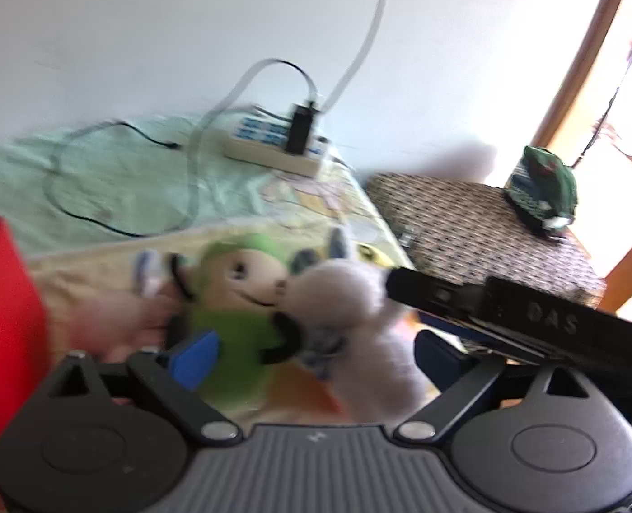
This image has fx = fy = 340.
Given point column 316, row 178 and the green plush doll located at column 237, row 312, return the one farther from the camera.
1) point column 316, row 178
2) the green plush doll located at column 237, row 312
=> 1)
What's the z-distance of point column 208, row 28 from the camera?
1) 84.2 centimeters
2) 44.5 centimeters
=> 2)
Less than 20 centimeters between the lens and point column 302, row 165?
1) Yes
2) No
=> 2)
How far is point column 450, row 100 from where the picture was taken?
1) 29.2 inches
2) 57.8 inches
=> 1)
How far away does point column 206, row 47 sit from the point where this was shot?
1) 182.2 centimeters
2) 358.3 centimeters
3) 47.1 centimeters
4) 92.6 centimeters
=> 3)
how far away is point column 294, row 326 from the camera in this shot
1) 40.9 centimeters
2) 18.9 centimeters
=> 2)
